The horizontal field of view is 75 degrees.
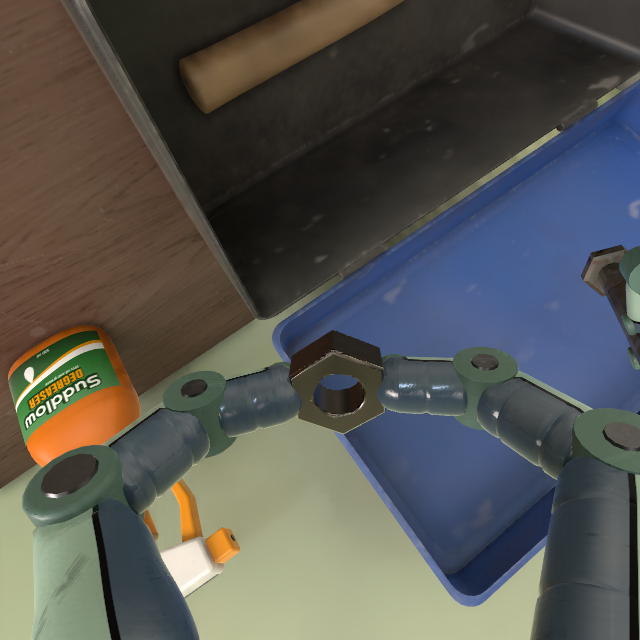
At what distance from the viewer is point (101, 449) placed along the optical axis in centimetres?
6.3

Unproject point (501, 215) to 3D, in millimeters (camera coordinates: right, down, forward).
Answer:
(163, -94, 376)

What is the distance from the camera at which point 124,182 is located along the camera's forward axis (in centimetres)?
29.3

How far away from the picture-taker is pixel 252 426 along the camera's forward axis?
75 millimetres

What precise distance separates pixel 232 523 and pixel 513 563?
24.2 centimetres

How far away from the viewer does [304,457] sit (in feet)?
1.33

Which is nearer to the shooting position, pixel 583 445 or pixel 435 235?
pixel 583 445

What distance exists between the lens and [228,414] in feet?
0.24

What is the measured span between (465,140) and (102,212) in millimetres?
286

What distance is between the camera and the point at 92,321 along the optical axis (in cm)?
35.8

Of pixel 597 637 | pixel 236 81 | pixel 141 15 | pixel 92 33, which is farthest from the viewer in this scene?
pixel 236 81

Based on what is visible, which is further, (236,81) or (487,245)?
(487,245)

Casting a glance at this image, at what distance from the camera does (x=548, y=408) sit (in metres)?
0.06

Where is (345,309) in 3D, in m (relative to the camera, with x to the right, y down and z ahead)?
(0.021, -0.009, 0.346)

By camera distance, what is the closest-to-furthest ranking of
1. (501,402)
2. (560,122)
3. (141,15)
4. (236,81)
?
1. (501,402)
2. (141,15)
3. (236,81)
4. (560,122)

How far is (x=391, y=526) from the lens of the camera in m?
0.36

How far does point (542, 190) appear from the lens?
1.259ft

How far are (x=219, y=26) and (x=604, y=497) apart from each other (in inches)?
12.00

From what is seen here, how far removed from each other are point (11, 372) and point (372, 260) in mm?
298

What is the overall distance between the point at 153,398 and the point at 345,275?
285 millimetres

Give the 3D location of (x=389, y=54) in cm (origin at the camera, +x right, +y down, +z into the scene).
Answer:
(5.7, -21.8, 34.4)

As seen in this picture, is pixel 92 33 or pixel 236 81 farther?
pixel 236 81

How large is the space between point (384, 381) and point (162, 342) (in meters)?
0.39
